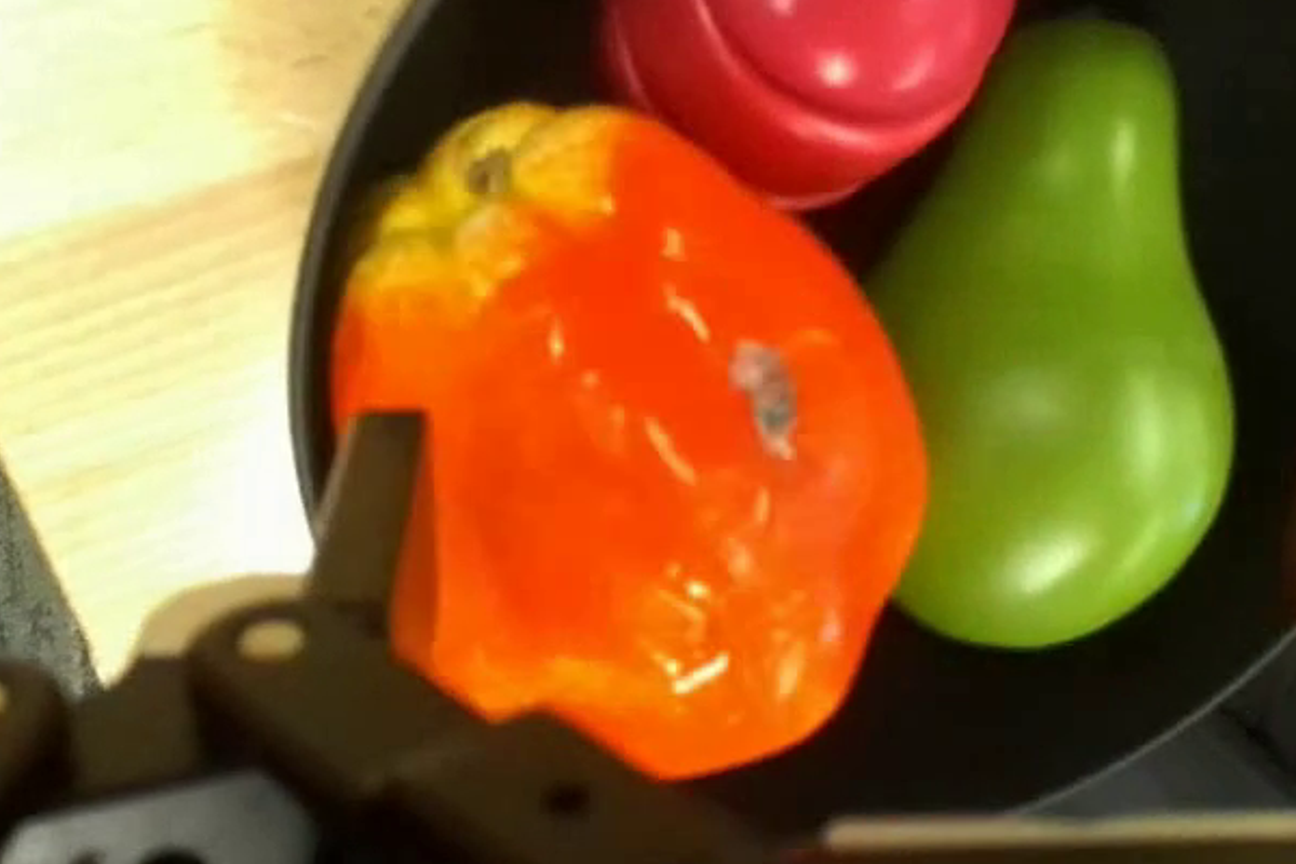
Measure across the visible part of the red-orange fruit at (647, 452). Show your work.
Actual size ~ 7.6 cm
Edges: (337, 314), (901, 566)
Apparent size = sqrt((901 - 337)**2 + (566 - 314)**2) = 618 px
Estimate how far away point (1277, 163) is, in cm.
25.5
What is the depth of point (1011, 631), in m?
0.250
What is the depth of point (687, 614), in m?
0.178
